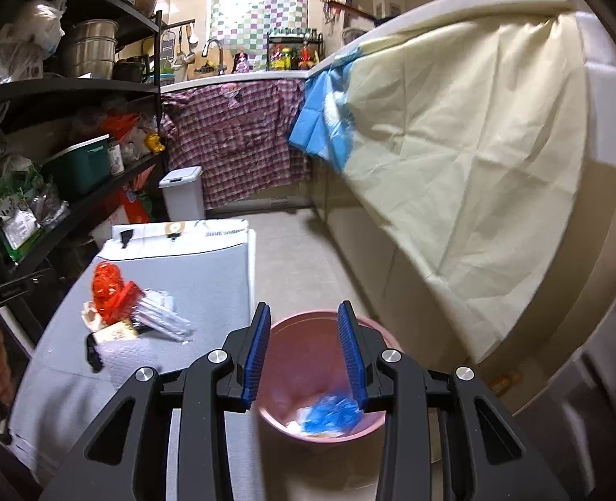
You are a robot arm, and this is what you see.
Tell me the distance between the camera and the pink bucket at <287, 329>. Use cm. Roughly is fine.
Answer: 44 cm
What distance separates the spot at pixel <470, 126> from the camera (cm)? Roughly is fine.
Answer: 23 cm
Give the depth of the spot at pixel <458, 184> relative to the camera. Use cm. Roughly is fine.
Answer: 26 cm
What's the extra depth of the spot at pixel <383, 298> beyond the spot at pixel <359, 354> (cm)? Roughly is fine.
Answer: 55 cm
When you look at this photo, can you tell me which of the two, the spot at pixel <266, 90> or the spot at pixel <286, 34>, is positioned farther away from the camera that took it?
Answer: the spot at pixel <286, 34>
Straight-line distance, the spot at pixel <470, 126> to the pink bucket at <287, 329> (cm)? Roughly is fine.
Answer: 43 cm
